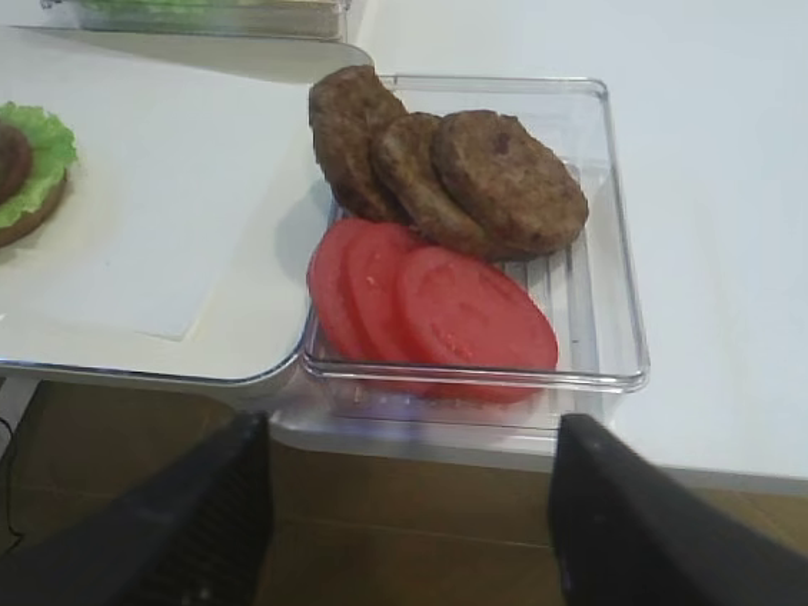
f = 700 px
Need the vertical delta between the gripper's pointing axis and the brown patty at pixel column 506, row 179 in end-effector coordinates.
up by 0.9 cm
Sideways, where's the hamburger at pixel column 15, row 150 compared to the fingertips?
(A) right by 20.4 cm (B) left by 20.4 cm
B
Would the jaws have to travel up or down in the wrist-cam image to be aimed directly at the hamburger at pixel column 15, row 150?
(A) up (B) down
A
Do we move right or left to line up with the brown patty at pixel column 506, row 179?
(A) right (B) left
A
